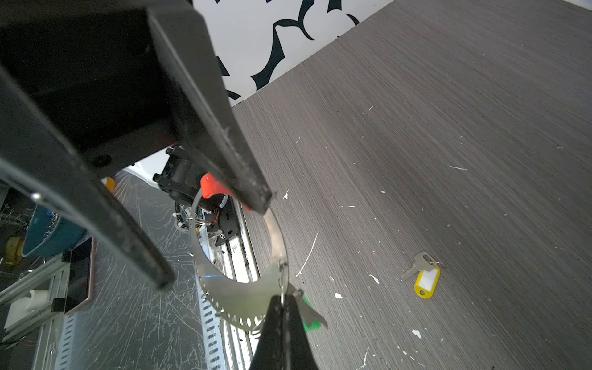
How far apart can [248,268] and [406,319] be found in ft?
0.861

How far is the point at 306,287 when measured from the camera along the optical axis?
0.342m

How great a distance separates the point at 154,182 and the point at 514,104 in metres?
0.605

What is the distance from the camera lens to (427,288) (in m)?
0.286

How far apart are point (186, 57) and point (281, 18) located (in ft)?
1.909

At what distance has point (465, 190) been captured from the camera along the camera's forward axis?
317 millimetres

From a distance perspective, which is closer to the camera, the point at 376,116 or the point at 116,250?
the point at 116,250

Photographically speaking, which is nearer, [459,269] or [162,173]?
[459,269]

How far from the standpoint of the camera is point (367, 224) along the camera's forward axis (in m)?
0.347

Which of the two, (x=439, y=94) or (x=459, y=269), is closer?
(x=459, y=269)

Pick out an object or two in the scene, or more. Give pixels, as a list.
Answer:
- small split ring [281, 288]

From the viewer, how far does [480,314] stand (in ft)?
0.855

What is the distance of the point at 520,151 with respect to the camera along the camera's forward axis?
312 mm

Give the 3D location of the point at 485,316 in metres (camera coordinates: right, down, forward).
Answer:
(0.254, 0.151, 0.258)

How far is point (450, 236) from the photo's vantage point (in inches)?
11.88

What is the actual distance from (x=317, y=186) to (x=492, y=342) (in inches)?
11.73

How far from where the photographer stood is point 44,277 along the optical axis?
569 millimetres

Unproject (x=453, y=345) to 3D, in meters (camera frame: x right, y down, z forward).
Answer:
(0.214, 0.185, 0.258)
